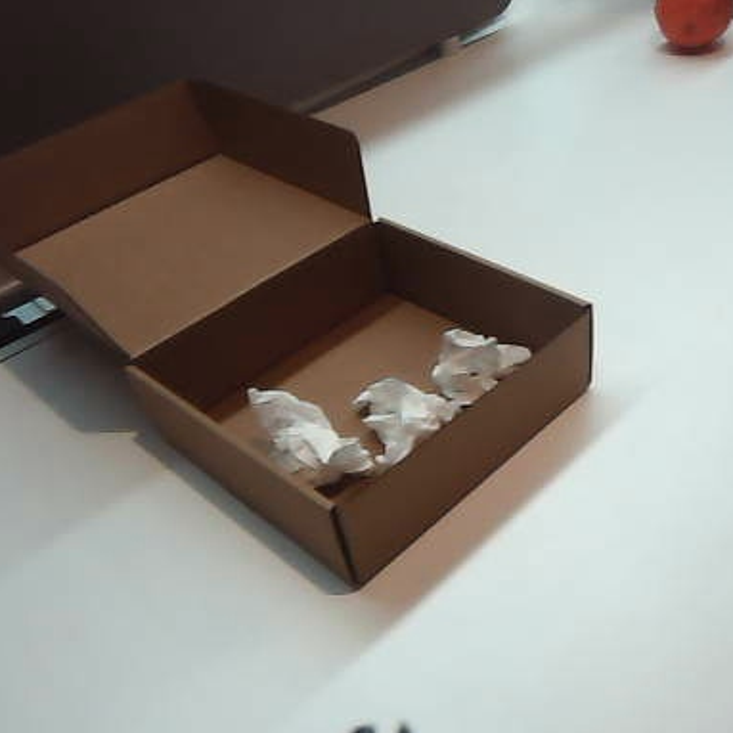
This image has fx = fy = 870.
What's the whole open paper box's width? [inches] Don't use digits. Nine inches.
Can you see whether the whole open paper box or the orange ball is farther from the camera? The orange ball.
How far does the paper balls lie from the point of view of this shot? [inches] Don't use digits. Twenty inches.
